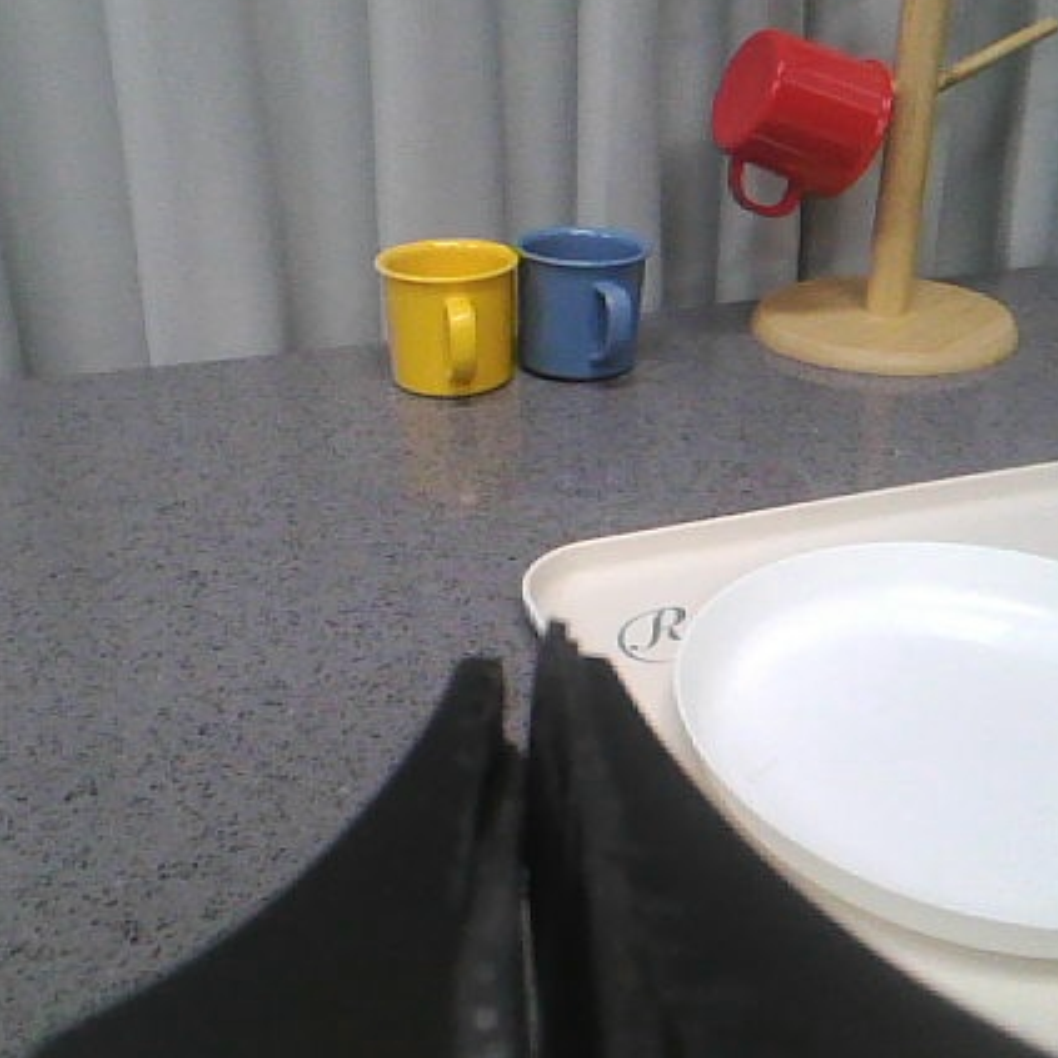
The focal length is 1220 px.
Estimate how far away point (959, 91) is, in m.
0.785
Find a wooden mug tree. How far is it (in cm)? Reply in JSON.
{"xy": [891, 321], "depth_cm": 71.0}
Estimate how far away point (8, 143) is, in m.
0.639
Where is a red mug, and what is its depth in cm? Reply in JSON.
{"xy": [801, 108], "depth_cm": 62.0}
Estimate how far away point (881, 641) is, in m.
0.422
